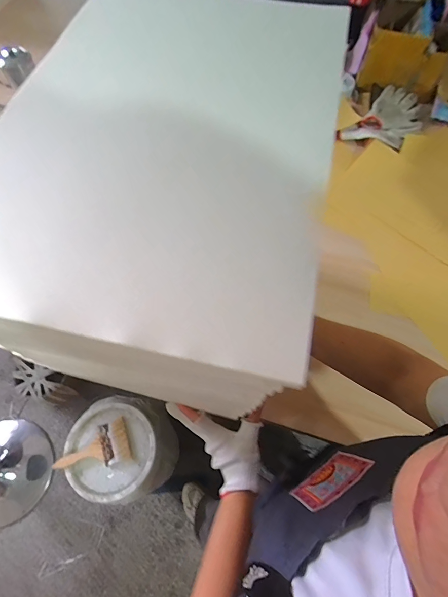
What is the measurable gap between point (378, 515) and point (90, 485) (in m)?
0.824

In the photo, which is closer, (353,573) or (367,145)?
(353,573)

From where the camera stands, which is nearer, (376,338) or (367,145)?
(376,338)

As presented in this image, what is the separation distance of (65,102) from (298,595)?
420 millimetres

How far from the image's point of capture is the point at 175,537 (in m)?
1.180

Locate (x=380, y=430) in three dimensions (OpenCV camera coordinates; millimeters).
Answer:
(278, 234, 572)

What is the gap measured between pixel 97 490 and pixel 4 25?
1.437 m

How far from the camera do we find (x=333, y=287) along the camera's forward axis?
0.693m

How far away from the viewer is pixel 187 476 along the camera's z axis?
126.3cm

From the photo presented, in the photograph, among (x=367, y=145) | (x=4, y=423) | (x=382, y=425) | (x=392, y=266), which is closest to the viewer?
(x=382, y=425)

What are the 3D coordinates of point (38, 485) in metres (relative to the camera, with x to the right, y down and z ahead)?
(-0.802, 0.807, 1.392)

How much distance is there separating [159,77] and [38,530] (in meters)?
1.508

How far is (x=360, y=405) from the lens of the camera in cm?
58.6

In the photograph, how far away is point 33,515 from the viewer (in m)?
1.202

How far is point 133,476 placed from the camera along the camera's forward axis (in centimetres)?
85.3

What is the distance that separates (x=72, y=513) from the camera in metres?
1.202

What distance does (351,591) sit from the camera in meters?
0.199

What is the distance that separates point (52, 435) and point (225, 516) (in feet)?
3.875

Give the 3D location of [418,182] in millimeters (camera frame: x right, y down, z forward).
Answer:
(479, -284, 792)

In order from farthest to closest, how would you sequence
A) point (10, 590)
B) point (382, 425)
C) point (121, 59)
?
point (10, 590), point (382, 425), point (121, 59)

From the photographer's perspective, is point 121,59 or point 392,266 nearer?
point 121,59

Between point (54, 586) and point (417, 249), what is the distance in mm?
1560

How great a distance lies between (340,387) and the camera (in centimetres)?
59.6
